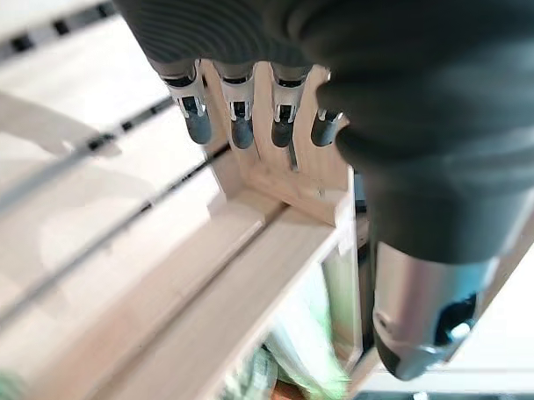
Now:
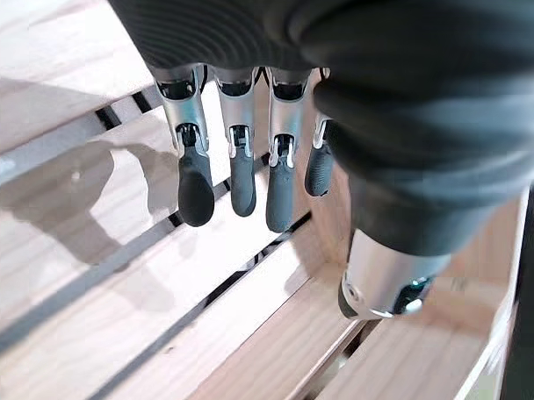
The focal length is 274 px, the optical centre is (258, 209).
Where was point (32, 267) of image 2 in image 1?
[0, 169]
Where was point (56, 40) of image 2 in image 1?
out of view
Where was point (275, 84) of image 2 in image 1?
on the gripper
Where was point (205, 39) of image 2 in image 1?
on the gripper
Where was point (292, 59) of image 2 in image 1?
on the gripper
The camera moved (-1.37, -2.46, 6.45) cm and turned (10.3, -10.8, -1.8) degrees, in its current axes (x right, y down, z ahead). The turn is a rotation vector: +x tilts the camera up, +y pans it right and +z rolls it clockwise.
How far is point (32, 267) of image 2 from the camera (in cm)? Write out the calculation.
Match in image 1: (0, 169)
Lens distortion: small
Corrected for the turn = (0, 169) rotated by (-10.3, 10.8, 1.8) degrees = (86, 215)
Disparity in x = 86 − 32 = 54 px
Pixels from centre = 86 − 258 = -172 px
Depth = (focal length × move right − pixels from centre × move ahead) / disparity = (274 × (-1.37) − (-172) × 6.45) / 54 = (-375.38 − (-1109.4)) / 54 = 734.02 / 54 = 13.6 cm
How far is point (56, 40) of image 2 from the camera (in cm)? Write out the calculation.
Match in image 1: out of view, so can't triangulate
Estimated depth ≈ 11.9 cm
